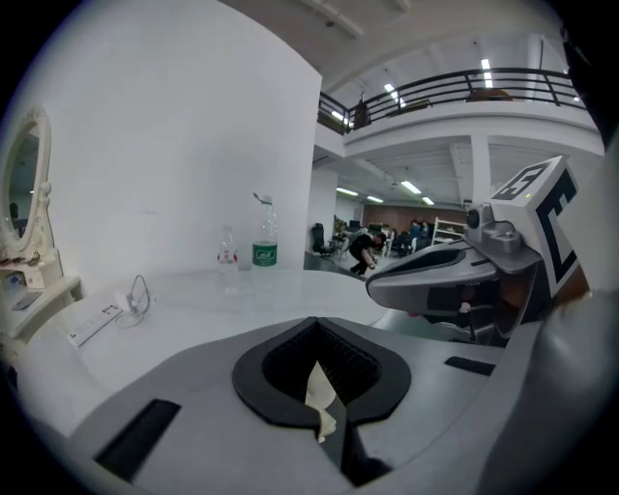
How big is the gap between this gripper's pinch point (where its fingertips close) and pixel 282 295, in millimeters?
414

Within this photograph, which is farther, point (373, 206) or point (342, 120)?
point (373, 206)

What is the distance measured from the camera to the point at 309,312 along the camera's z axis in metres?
0.408

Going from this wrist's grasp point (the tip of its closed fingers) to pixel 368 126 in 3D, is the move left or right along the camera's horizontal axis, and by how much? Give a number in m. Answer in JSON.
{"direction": "right", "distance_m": 1.005}

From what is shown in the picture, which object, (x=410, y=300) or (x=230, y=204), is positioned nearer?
(x=410, y=300)

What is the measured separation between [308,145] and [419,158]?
3118mm

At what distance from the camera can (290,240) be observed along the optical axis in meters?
0.815

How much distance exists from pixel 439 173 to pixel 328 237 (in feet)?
11.678

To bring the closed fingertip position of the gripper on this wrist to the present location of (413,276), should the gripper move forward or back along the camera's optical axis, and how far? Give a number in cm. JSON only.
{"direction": "back", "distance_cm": 3.1}

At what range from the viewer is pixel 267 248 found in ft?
1.548

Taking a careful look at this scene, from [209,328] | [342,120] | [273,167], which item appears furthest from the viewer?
[342,120]

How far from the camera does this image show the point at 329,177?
4178mm

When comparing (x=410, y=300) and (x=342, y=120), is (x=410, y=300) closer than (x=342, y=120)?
Yes

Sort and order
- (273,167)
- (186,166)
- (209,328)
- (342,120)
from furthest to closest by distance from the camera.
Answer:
(342,120) > (273,167) > (186,166) > (209,328)

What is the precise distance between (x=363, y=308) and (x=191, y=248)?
718 millimetres

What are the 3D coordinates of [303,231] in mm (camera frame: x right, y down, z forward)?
(-57, -95, 857)

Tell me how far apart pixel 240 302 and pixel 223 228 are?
0.237 meters

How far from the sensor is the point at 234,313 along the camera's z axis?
36.0cm

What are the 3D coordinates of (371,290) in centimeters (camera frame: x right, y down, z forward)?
(4.2, 3.1, 9.8)

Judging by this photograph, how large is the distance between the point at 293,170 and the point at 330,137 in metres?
2.506

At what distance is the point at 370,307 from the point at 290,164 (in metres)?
0.757

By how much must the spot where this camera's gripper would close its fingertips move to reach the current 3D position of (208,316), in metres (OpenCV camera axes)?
(-0.289, 0.133, 0.213)

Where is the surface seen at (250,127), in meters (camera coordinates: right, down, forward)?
(-0.286, -0.559, 0.535)

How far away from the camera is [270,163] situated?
0.643 metres

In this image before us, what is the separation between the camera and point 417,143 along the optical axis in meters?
1.680

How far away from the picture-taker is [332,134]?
2470mm

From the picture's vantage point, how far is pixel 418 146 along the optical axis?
1.744m
